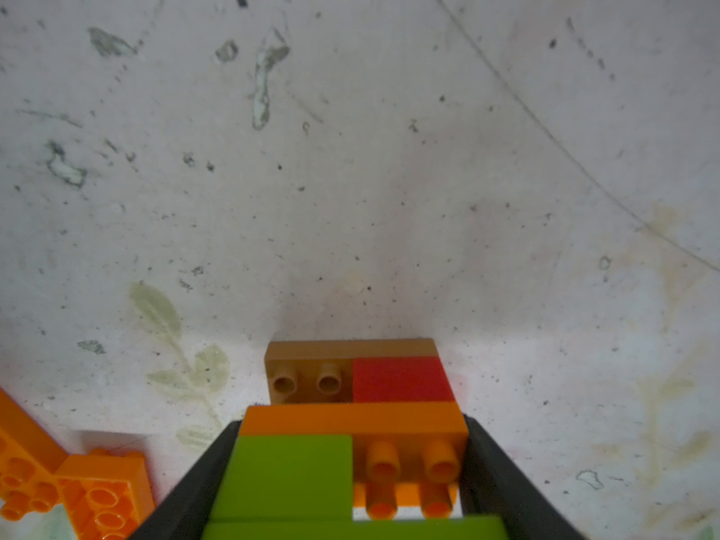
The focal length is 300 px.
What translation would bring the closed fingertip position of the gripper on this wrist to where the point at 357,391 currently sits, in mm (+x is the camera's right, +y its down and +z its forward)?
(2, -12, 4)

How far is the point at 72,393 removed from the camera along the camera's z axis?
123 millimetres

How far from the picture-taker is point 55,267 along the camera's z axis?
0.101 meters

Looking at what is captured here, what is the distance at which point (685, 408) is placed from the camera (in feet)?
0.460

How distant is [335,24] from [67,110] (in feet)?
0.260

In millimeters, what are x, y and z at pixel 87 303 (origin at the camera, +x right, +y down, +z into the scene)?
(-100, 12, 107)

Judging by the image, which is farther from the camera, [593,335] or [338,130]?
[593,335]

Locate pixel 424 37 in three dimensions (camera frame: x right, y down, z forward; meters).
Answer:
(0.017, -0.058, 0.080)

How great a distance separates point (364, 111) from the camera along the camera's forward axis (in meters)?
0.087

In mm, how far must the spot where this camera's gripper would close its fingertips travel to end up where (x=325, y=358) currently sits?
25

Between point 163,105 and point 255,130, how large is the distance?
0.086 feet

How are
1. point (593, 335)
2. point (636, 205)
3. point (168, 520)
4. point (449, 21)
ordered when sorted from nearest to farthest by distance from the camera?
point (168, 520)
point (449, 21)
point (636, 205)
point (593, 335)

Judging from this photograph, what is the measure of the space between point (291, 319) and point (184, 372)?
5.1 cm

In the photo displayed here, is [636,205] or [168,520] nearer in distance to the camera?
[168,520]

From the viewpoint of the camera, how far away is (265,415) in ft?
0.287

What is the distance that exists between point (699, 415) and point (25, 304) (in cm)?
28.0

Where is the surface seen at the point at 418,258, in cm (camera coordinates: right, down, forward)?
(2.0, -0.4, 10.6)

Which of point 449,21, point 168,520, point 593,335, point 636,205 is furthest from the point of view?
point 593,335

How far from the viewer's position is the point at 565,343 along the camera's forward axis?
12.3 centimetres

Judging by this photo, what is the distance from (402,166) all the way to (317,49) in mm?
38

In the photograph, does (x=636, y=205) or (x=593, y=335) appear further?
(x=593, y=335)

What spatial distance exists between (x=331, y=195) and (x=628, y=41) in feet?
0.294

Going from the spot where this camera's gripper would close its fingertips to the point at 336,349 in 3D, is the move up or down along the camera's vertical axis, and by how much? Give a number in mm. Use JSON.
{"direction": "up", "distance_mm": 21}

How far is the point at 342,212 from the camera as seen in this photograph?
9.8 cm

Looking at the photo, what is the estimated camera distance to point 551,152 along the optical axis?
0.308ft

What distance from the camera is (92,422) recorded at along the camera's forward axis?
0.130m

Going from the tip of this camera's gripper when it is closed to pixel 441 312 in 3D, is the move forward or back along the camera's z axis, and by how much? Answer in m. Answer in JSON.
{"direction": "forward", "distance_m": 0.019}
